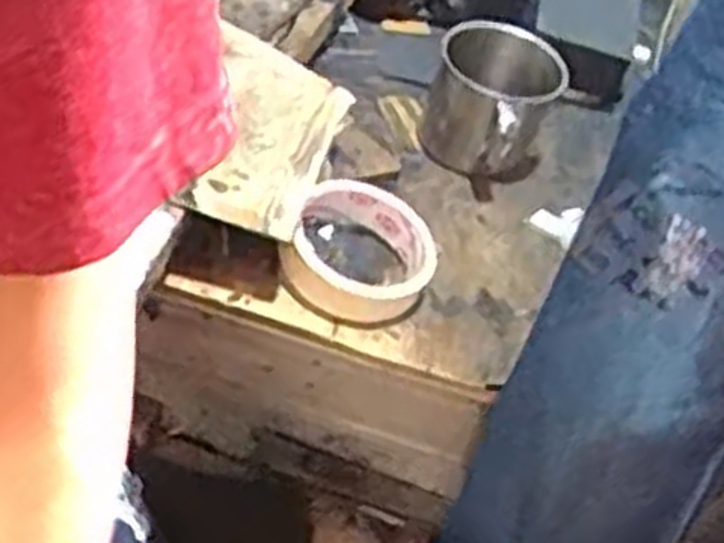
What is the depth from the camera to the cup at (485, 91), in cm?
72.4
